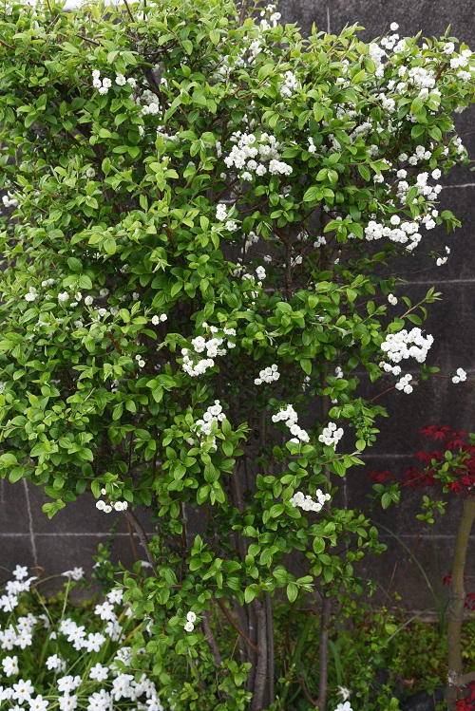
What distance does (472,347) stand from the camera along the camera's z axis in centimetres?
293

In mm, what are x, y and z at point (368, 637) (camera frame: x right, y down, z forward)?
(519, 1121, 2600)

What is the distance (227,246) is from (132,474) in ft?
3.43

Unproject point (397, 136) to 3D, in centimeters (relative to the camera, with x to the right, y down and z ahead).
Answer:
(50, -68, 203)

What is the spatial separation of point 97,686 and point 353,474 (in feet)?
4.70

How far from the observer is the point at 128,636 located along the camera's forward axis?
2830 mm

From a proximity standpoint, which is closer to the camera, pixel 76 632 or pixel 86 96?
pixel 86 96

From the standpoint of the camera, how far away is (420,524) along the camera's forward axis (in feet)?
10.1

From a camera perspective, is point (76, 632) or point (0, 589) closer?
point (76, 632)

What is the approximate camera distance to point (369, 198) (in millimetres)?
1944

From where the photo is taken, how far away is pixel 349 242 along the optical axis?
87.7 inches

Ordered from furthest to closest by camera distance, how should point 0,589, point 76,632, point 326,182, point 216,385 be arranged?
point 0,589 > point 76,632 > point 216,385 > point 326,182

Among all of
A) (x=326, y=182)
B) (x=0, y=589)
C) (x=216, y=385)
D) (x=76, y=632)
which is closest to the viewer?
(x=326, y=182)

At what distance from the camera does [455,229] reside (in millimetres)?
2852

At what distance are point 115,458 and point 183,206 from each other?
848mm

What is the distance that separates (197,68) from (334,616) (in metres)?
2.05

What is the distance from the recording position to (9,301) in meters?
2.08

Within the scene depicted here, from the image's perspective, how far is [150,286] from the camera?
2.09 m

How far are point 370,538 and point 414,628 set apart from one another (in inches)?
40.5

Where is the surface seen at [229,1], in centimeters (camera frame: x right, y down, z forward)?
(-3, -113, 210)

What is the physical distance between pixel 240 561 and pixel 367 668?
69 centimetres

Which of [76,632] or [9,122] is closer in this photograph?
[9,122]

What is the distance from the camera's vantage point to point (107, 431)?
6.79ft
